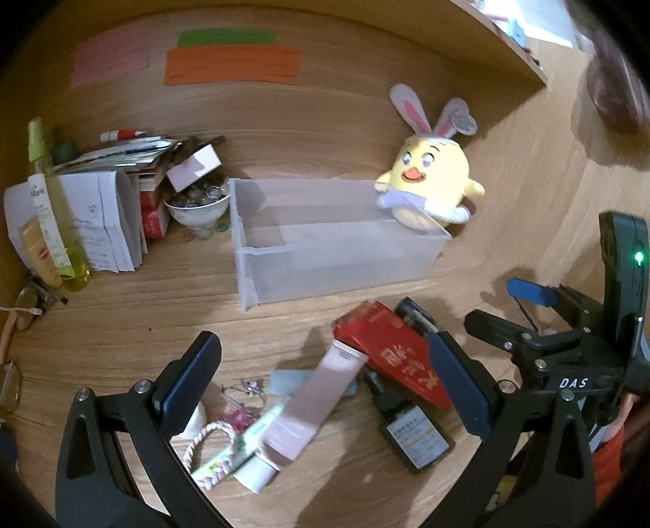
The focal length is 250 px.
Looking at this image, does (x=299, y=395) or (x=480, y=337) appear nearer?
(x=480, y=337)

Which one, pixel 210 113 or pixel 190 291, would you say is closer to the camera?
pixel 190 291

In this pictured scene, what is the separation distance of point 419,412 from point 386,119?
0.459 meters

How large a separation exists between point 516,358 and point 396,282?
0.721 feet

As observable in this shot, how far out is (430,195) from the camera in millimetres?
366

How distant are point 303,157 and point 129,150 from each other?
0.284 metres

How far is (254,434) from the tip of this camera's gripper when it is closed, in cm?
9.8

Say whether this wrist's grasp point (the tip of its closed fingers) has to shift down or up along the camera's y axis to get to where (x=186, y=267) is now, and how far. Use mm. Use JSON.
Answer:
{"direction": "up", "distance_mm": 30}

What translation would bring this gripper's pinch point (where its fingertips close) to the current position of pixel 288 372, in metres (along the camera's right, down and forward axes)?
(-0.030, 0.055, 0.058)

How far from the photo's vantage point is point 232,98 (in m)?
0.299

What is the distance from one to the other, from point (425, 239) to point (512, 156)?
0.833 ft

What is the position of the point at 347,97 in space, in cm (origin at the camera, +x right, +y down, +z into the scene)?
(3.9, -28.1, 35.7)

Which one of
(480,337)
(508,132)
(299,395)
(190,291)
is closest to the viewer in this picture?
(480,337)

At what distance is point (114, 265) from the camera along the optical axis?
0.749ft

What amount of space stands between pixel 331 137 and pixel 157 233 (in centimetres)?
32.2

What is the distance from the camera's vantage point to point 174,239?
311 mm

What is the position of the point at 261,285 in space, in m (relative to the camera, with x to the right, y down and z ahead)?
(-0.061, 0.022, 0.233)

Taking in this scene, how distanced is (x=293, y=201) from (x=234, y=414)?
0.289m

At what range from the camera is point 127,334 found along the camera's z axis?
0.185 m

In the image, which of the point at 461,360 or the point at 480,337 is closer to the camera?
the point at 461,360

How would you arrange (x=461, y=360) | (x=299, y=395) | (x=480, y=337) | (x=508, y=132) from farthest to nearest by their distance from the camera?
(x=508, y=132) → (x=299, y=395) → (x=480, y=337) → (x=461, y=360)

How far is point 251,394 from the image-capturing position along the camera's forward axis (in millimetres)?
177

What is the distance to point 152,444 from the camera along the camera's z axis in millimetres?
39

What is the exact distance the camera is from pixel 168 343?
0.636 ft

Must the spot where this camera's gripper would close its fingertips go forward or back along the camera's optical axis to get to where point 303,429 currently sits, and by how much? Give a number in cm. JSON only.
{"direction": "forward", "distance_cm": 2.0}

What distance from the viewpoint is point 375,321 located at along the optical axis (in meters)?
0.225

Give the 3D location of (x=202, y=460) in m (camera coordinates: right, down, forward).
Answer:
(-0.089, 0.145, 0.123)
